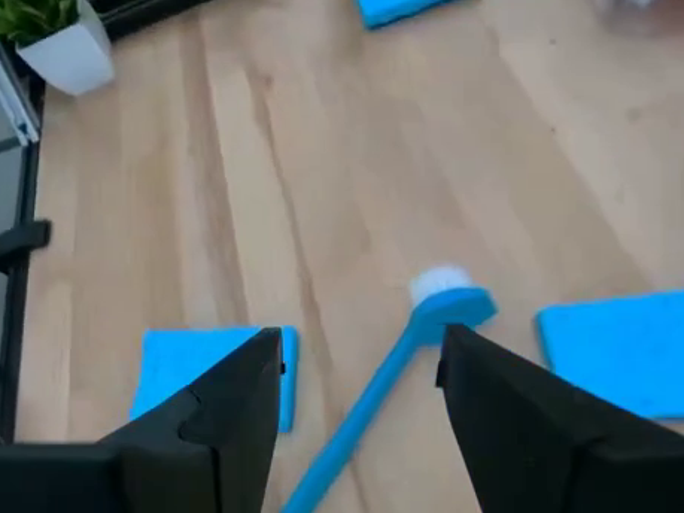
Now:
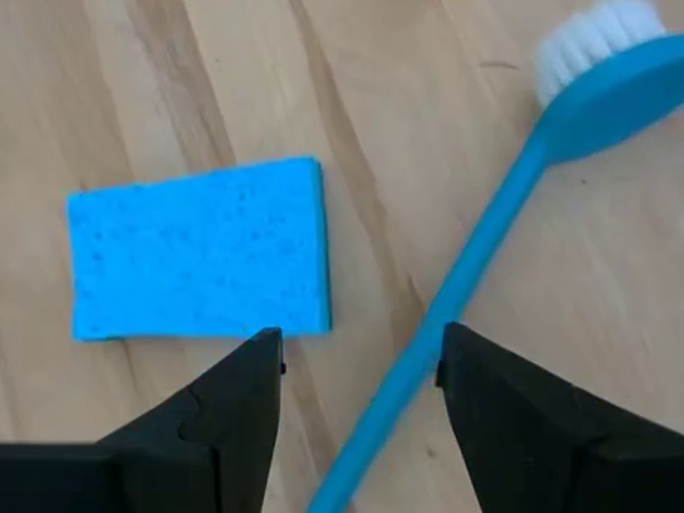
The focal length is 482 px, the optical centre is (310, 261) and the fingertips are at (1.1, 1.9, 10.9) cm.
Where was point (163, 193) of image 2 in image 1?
[202, 336]
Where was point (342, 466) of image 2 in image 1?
[286, 509]
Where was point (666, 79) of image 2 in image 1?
[463, 307]
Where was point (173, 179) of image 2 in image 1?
[209, 329]
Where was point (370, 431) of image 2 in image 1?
[310, 486]
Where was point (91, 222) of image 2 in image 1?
[155, 350]
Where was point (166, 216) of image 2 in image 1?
[201, 350]
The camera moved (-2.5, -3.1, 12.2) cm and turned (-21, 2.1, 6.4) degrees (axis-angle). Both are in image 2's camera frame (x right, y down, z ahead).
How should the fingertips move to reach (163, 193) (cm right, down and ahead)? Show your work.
Match in image 1: (202, 336)
Lens distortion: small, but the point shifts too little to triangulate reliably
Estimated depth ≈ 18.2 cm
Right of the camera = (x - centre x) * depth / focal length = (163 - 310) * 18.2 / 482 = -5.6 cm
Down from the camera = (y - centre y) * depth / focal length = (193 - 261) * 18.2 / 482 = -2.6 cm
Offset = (right, down, depth) - fingertips = (-5.6, -2.6, 18.2) - (1.1, 1.9, 10.9) = (-6.7, -4.5, 7.3) cm
Would closing now pinch that exact spot? no
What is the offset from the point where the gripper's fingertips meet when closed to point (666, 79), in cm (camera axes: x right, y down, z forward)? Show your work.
Match in image 1: (463, 307)
Lens distortion: small
Without the rotation = (463, 307) rotated by (21, -2.1, -6.4) degrees = (443, 110)
Shift in x = 443 - 666 = -223 px
Pixels from centre = 443 - 310 = 133 px
Depth = (focal length * move right - pixels from centre * move ahead) / shift = (482 * (-2.5) - 133 * 12.2) / (-223) = (-1205 - 1622.6) / (-223) = -2827.6 / (-223) = 12.7 cm
Right of the camera ≈ 9.6 cm
Down from the camera ≈ -4.8 cm
Offset = (right, down, depth) - fingertips = (9.6, -4.8, 12.7) - (1.1, 1.9, 10.9) = (8.5, -6.7, 1.8) cm
Would closing now pinch that exact spot? no
